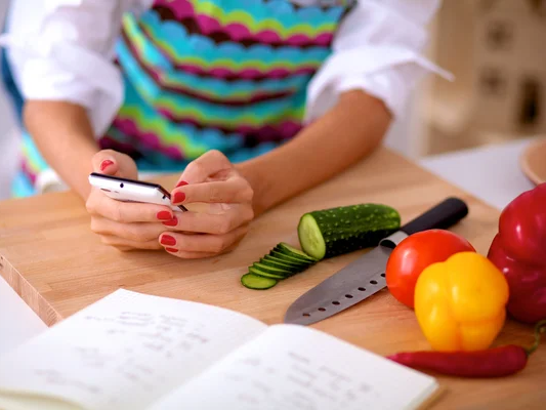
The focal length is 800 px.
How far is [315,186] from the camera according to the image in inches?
50.6

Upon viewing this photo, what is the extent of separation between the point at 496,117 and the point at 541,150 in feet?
5.13

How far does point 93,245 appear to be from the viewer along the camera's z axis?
1079 millimetres

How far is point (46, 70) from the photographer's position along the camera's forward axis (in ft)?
4.49

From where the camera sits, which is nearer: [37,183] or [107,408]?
[107,408]

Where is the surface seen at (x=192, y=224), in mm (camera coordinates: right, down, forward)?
(-103, 25, 1013)

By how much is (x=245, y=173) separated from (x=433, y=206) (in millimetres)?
288

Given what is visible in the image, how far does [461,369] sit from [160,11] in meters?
0.91

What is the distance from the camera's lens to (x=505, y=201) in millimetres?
1329

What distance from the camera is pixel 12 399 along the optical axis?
2.44 ft

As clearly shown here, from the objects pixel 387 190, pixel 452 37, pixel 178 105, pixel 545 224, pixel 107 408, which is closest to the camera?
pixel 107 408

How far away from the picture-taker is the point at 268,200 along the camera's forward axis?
1.18 m

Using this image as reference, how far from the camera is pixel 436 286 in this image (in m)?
0.82

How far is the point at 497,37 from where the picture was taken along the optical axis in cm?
282

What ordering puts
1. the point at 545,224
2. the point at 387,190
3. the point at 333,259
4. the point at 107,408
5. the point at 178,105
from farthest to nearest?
the point at 178,105 > the point at 387,190 > the point at 333,259 > the point at 545,224 > the point at 107,408

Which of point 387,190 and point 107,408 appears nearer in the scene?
point 107,408

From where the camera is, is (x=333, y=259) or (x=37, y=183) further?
(x=37, y=183)

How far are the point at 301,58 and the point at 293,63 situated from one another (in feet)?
0.06

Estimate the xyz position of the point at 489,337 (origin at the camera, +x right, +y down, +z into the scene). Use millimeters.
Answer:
(223, 137, 823)

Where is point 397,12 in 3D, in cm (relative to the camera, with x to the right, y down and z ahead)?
(23, -35, 144)

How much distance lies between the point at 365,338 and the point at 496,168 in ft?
2.31

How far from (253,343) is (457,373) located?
0.21 metres

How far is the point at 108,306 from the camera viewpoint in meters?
0.89
